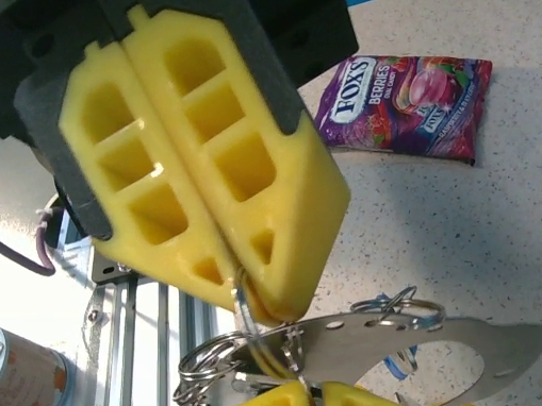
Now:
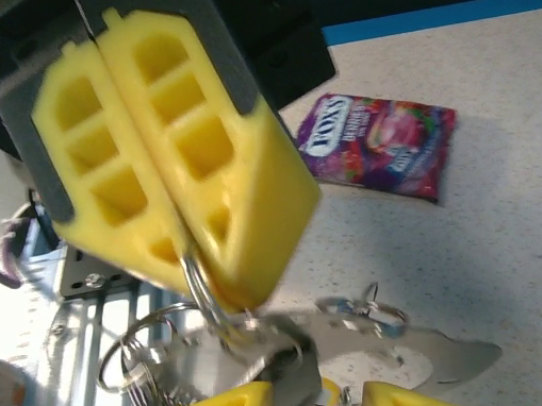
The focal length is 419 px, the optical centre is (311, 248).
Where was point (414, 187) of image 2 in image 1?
[448, 148]
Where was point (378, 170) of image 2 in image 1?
[408, 133]
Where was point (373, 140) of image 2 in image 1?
[401, 101]
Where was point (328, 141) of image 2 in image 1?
[353, 106]
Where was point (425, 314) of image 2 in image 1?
[465, 282]
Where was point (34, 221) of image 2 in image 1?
[65, 211]
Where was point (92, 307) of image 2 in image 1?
[124, 291]
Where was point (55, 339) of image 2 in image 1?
[91, 324]
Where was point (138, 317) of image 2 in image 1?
[170, 298]
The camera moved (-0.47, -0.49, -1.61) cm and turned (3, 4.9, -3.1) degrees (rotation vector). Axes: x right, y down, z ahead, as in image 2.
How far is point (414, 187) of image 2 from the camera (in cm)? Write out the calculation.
Match in image 1: (448, 148)
Lens distortion: small
Corrected for the turn = (448, 148) rotated by (-3, -4.9, 3.1) degrees = (413, 179)
Disparity in y = 179 - 187 = -8 px, too small to triangulate
Estimated depth ≈ 39.8 cm
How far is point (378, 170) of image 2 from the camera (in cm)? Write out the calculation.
Match in image 1: (408, 133)
Lens distortion: small
Corrected for the turn = (408, 133) rotated by (-3, -4.9, 3.1) degrees = (375, 162)
Disparity in y = 162 - 170 = -8 px, too small to triangulate
Estimated depth ≈ 40.2 cm
